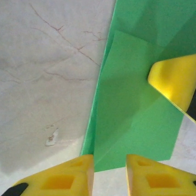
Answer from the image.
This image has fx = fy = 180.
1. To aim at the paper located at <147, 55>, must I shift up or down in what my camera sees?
Up
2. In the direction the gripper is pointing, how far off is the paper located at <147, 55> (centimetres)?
5.6cm
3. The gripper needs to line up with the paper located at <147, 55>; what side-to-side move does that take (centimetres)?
2.6cm right
